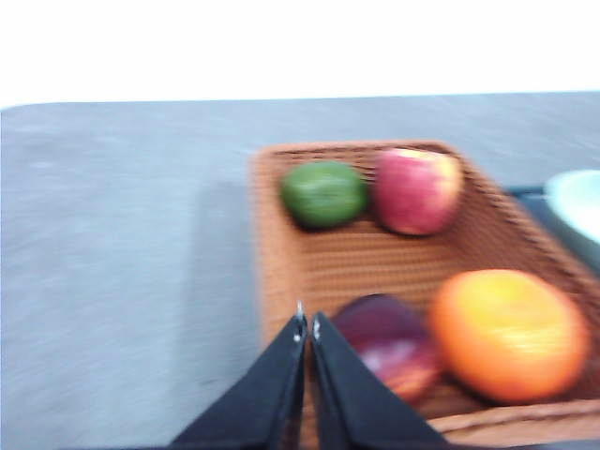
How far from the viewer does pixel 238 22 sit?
25.49 inches

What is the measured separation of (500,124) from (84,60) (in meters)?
0.630

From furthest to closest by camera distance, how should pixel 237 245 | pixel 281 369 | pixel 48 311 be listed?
1. pixel 237 245
2. pixel 48 311
3. pixel 281 369

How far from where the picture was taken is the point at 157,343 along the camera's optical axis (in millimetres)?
290

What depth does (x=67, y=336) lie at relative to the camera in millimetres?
293

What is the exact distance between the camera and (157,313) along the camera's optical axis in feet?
1.023

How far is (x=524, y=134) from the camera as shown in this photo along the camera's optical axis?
1.988 ft

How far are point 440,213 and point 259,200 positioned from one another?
147mm

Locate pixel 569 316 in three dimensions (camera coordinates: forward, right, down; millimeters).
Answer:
(225, 135, 48)

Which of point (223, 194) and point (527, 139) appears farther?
point (527, 139)

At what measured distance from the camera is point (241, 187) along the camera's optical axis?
1.534 ft

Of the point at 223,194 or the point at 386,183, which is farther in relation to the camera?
the point at 223,194

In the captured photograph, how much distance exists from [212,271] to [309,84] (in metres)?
0.461

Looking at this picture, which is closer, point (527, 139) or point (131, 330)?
point (131, 330)

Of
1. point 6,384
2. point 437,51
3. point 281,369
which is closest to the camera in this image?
point 281,369

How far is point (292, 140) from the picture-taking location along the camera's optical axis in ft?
1.897

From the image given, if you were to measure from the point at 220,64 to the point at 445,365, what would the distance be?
1.944 ft

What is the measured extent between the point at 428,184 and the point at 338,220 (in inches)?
3.15

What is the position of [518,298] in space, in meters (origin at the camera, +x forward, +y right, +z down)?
(0.231, 0.111, 0.040)

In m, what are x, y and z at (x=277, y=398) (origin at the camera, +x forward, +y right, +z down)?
(0.082, -0.007, 0.033)

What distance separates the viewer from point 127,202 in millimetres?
436

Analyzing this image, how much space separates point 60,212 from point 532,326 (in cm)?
41.5

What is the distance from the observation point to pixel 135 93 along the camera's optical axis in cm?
68.4
